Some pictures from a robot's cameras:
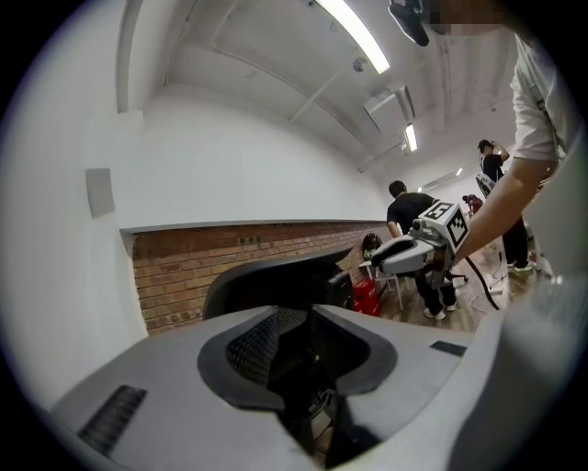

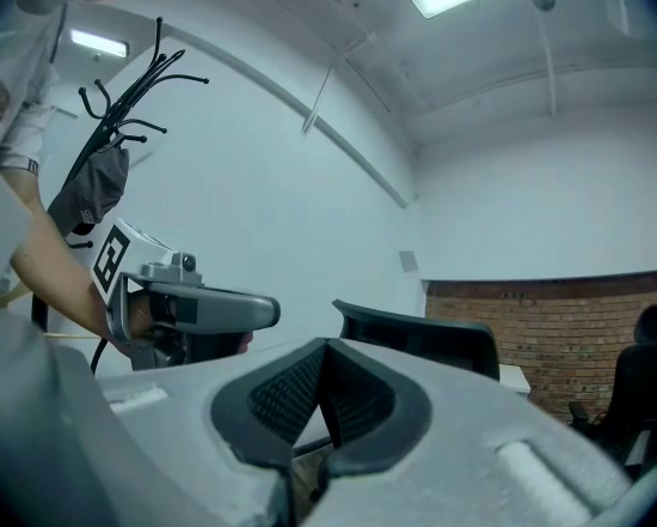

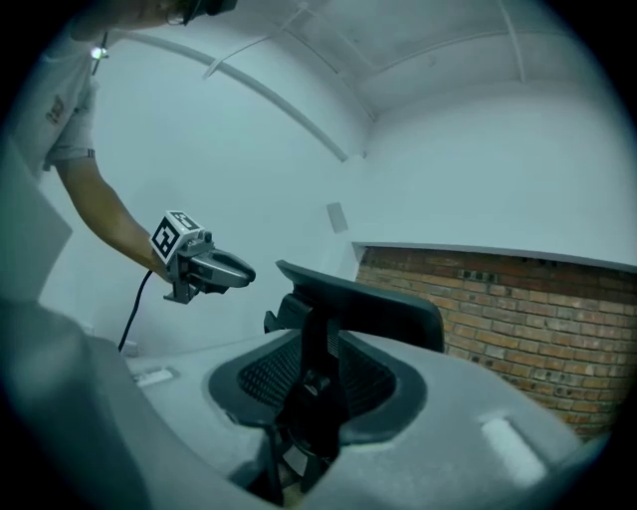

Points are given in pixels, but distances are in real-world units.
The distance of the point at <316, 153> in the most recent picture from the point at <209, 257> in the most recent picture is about 3.9 ft.
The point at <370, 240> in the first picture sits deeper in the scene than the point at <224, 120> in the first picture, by 3.6 ft.
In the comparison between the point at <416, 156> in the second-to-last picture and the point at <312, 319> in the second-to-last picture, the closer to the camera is the point at <312, 319> in the second-to-last picture.
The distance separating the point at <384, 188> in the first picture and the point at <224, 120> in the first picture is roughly 16.3 ft.
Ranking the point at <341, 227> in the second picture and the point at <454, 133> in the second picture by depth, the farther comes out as the point at <454, 133> in the second picture.
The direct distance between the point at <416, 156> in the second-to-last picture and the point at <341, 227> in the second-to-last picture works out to 5.9 ft.
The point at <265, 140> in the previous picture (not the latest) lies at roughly 2.7 ft from the camera.
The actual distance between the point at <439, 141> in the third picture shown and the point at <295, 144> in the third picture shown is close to 3.7 ft.
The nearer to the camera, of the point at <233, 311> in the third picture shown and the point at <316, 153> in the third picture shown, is the point at <233, 311> in the third picture shown.
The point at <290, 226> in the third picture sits 3.3 ft from the camera.
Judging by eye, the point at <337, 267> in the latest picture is 3.7 ft from the camera.
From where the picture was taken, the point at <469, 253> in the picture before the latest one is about 4.7 ft away.
